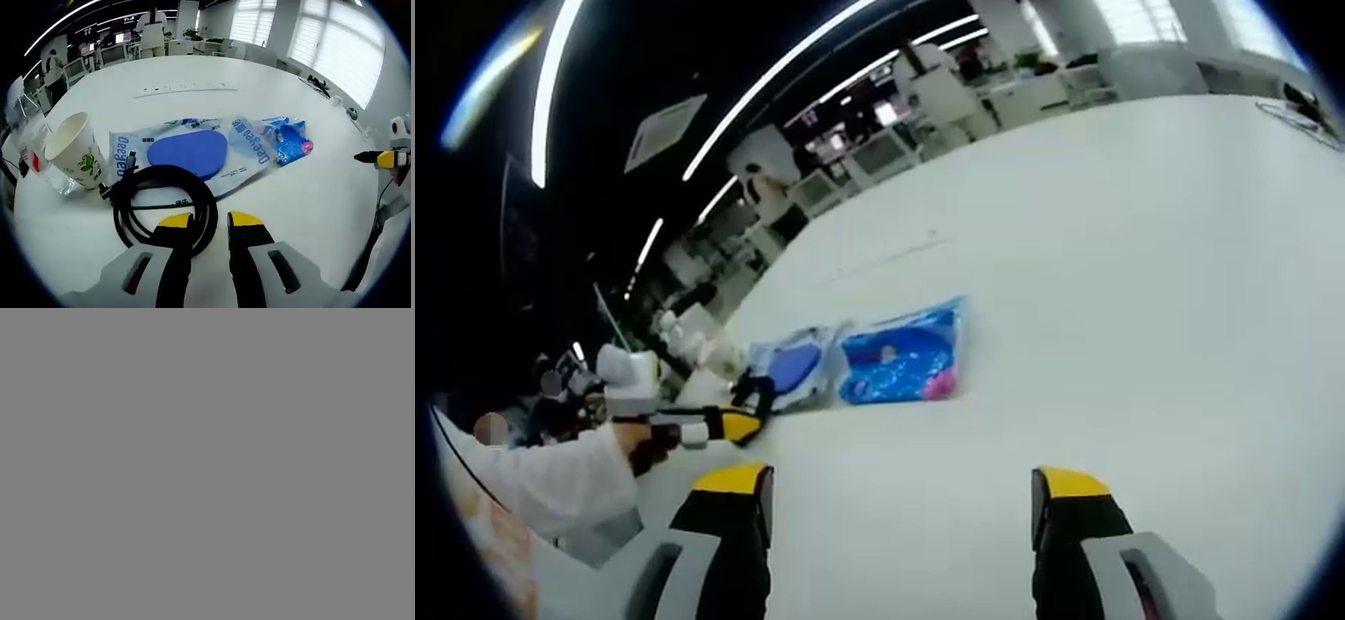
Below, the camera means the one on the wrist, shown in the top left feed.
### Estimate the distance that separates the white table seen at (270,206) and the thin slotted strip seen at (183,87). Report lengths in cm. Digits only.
33.4

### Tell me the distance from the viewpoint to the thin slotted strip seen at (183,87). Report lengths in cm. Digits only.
32.9

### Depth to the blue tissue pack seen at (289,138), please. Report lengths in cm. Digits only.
23.5

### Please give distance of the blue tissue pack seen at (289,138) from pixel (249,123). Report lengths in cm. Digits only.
9.9

